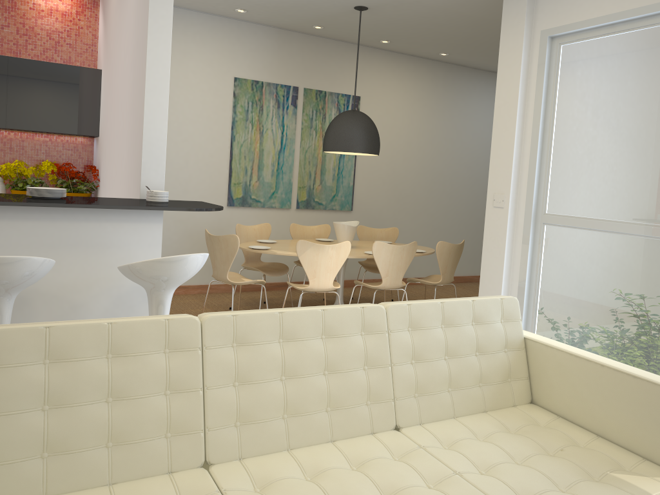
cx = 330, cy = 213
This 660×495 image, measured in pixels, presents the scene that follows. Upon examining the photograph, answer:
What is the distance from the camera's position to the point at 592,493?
6.29 ft

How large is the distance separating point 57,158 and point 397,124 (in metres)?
4.25

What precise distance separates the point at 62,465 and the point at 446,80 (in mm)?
7400

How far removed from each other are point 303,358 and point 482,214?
7.03 meters

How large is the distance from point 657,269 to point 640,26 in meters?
1.63

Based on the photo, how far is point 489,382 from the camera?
8.43 ft

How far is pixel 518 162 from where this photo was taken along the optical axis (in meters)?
4.63

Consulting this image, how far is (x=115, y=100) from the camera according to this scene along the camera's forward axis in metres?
4.85

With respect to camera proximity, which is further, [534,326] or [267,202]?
[267,202]

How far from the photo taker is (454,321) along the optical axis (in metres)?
2.54

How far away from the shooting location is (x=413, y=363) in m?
2.40

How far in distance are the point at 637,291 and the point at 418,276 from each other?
14.7 ft

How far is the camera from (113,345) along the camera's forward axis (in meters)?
1.84

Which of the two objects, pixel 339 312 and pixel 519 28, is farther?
pixel 519 28

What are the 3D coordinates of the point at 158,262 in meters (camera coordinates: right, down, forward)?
(-0.82, 0.23, 2.74)

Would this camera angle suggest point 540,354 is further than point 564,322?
No

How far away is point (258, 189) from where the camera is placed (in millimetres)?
6879

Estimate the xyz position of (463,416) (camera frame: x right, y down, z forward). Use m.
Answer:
(0.57, 0.87, 2.46)

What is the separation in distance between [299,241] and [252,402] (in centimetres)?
286

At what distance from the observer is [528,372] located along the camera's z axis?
8.83 feet

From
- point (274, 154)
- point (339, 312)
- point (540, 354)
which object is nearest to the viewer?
point (339, 312)

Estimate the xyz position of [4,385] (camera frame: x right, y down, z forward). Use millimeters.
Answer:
(-952, 502, 1667)

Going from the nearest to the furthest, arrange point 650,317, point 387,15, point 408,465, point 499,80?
point 408,465
point 650,317
point 499,80
point 387,15
